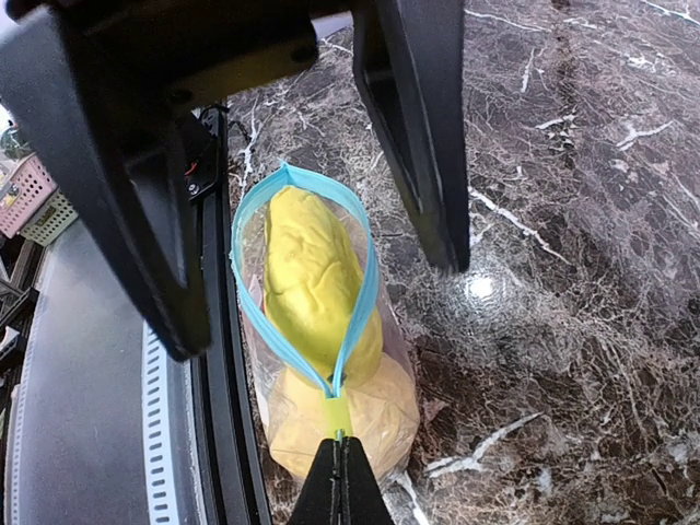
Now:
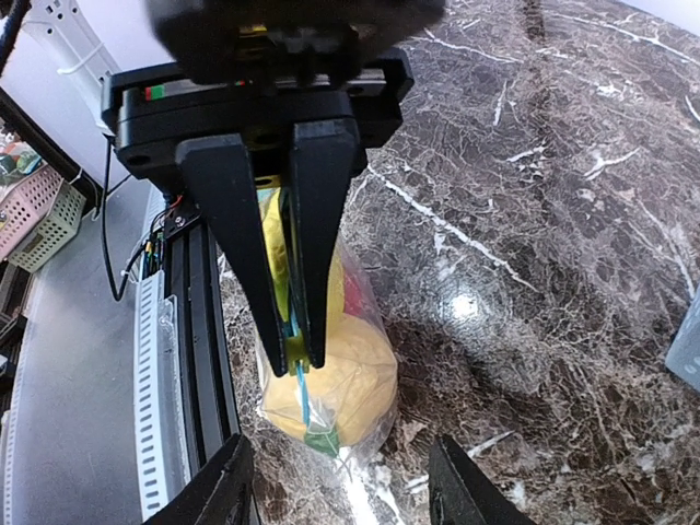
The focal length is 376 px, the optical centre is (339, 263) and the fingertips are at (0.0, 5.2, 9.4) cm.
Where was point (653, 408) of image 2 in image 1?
[688, 394]
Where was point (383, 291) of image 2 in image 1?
[405, 259]
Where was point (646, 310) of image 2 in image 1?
[682, 288]
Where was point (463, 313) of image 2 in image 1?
[490, 284]
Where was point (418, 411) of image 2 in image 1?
[440, 388]
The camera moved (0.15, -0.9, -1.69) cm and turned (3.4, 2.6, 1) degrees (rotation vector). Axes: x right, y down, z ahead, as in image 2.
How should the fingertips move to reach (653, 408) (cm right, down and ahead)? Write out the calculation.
Match in image 1: (688, 394)
Lens distortion: too large to triangulate
Depth by eye ~ 15.8 cm
Right of the camera ~ 18.8 cm
Down from the camera ~ 8.7 cm
From the fingertips = (right, down, depth) - fingertips = (18.8, 8.7, 15.8) - (0.0, 5.2, 9.4) = (18.8, 3.5, 6.4) cm
Would the fingertips close on that exact spot? no
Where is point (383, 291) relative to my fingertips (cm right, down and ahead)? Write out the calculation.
Match in image 1: (405, 259)
Lens distortion: small
Corrected for the turn = (405, 259) rotated by (-3.4, -2.6, -1) degrees = (388, 280)
Disparity in y = 280 - 291 = -11 px
Pixels from centre = 280 - 263 = 17 px
Depth = (focal length * move down - pixels from centre * move ahead) / disparity = (376 * (-0.9) - 17 * (-1.69)) / (-11) = (-338.4 - (-28.73)) / (-11) = -309.67 / (-11) = 28.2 cm
Right of the camera = (x - centre x) * depth / focal length = (383 - 339) * 28.2 / 376 = 3.3 cm
Down from the camera = (y - centre y) * depth / focal length = (291 - 263) * 28.2 / 376 = 2.1 cm
From the fingertips = (right, down, depth) - fingertips = (3.3, 2.1, 28.2) - (0.0, 5.2, 9.4) = (3.3, -3.1, 18.8) cm
Would the fingertips close on that exact spot? no
